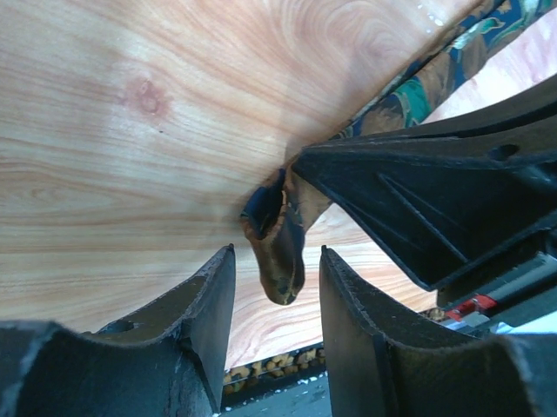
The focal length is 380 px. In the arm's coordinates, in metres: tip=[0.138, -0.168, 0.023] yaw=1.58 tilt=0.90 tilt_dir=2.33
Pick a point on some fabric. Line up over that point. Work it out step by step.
Fabric: pixel (285, 206)
Going straight down, the gripper lands at: (277, 255)
Offset right in the picture ≈ 0.011 m
Offset up in the picture ≈ 0.016 m
Picture right, in the arm's axes = (cos(yaw), sin(yaw)) = (cos(1.58), sin(1.58)) = (-0.009, 1.000)
Picture up, in the arm's axes = (-sin(yaw), cos(yaw)) = (-1.000, -0.009)
Move = offset right × picture right + offset up × picture up = 0.011 × (-0.009, 1.000) + 0.016 × (-1.000, -0.009) = (-0.016, 0.011) m
Goal = tip + move = (0.138, -0.168) + (-0.016, 0.011) = (0.122, -0.157) m
Length of the move = √((-0.016)² + 0.011²) = 0.019 m
Lined up before the move (within 0.02 m)? 0.019 < 0.02, so yes
